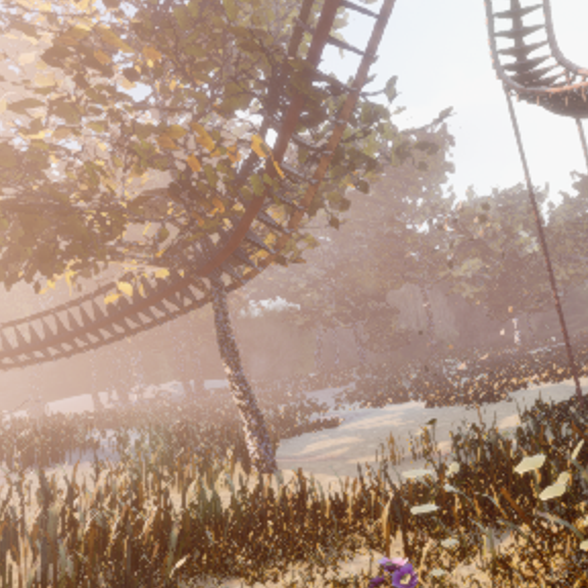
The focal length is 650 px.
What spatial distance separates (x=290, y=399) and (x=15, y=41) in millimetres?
43015

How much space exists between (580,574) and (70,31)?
14988mm

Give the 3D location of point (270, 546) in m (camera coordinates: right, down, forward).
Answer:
(-0.40, 4.55, 11.59)

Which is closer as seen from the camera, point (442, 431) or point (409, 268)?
point (442, 431)

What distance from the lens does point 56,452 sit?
25285 mm

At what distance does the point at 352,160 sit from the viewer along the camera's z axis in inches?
822

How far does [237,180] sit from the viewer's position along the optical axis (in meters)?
20.1

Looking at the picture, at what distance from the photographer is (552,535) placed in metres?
9.64

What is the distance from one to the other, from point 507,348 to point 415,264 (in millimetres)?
13159

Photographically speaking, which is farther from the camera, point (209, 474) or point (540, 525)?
point (209, 474)

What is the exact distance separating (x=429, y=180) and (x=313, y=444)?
50349 millimetres

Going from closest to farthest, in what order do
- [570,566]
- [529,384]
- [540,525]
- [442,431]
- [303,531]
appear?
[570,566] → [540,525] → [303,531] → [442,431] → [529,384]

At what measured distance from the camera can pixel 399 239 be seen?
77.5 meters

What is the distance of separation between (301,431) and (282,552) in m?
23.5

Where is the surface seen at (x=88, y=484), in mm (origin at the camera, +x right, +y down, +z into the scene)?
(-6201, 5861, 19997)

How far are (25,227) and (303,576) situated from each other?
11.3m

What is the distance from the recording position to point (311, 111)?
56.9 feet

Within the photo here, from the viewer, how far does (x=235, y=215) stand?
20.4 metres

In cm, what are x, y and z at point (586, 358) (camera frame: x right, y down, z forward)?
(1839, 409, 3991)

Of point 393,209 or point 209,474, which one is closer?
point 209,474

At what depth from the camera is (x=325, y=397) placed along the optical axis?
208 feet

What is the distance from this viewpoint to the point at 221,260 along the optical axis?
20.8 meters

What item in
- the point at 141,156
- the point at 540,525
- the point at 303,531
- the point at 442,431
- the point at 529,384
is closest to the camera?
the point at 540,525
